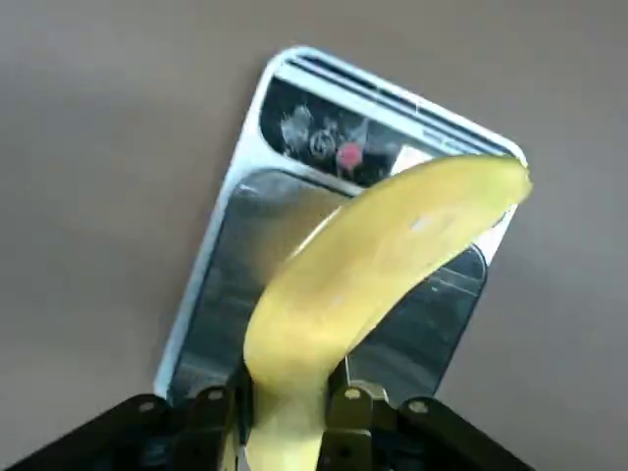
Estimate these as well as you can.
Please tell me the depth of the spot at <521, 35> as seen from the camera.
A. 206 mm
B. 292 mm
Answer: A
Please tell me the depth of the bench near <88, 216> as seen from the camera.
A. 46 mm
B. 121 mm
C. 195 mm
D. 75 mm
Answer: C
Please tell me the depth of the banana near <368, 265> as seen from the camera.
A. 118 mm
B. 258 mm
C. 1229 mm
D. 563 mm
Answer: A
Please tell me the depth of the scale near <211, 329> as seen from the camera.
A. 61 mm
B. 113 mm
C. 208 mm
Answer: C
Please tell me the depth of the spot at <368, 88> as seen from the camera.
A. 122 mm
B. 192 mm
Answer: B
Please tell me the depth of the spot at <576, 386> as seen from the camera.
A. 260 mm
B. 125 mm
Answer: A
